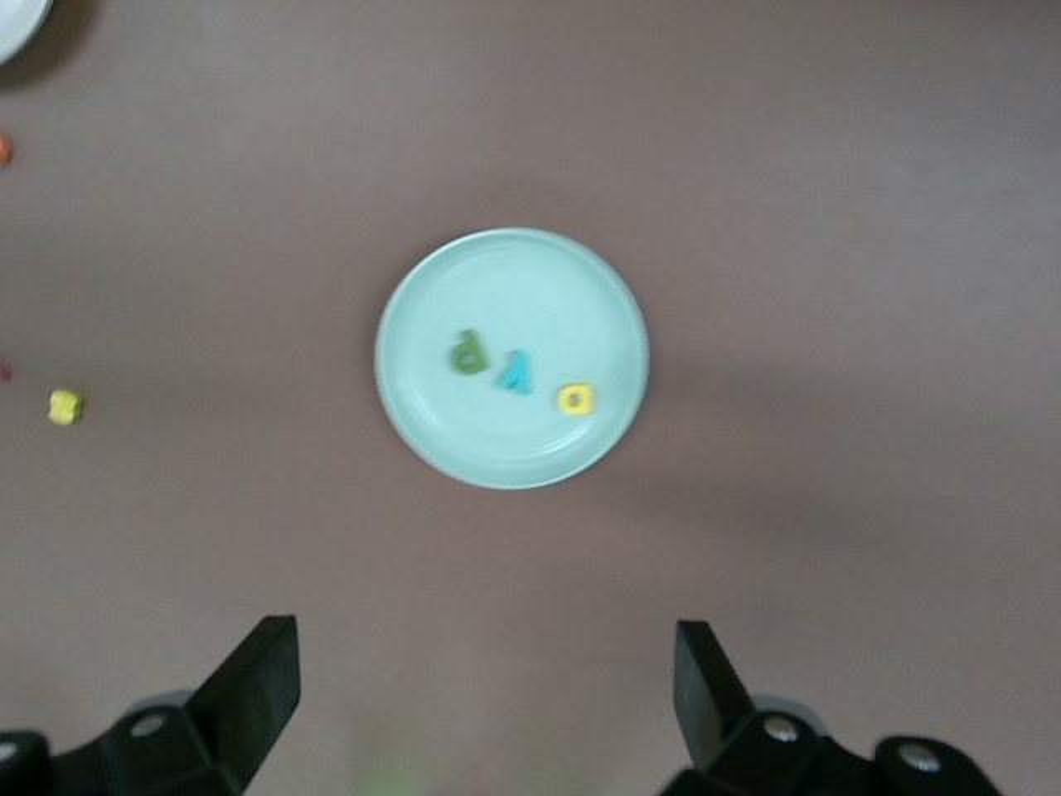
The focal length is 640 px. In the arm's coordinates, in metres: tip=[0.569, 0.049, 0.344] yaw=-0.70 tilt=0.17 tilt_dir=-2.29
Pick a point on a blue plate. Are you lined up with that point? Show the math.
Blue plate: at (514, 340)
Spot straight below the gripper: (516, 354)
Gap right in the image ≈ -0.002 m
Gap up in the image ≈ 0.010 m
Image right, in the arm's axes = (cos(yaw), sin(yaw)) = (cos(-0.70), sin(-0.70)) = (0.765, -0.644)
Image up, in the arm's axes = (-sin(yaw), cos(yaw)) = (0.644, 0.765)
Move = gap right · image right + gap up · image up = -0.002 · (0.765, -0.644) + 0.010 · (0.644, 0.765) = (0.005, 0.009) m
Goal = tip + move = (0.569, 0.049) + (0.005, 0.009) = (0.574, 0.058) m
Length of the move = √(0.005² + 0.009²) = 0.010 m
Lined up (within 0.02 m)? 0.010 < 0.02, so yes
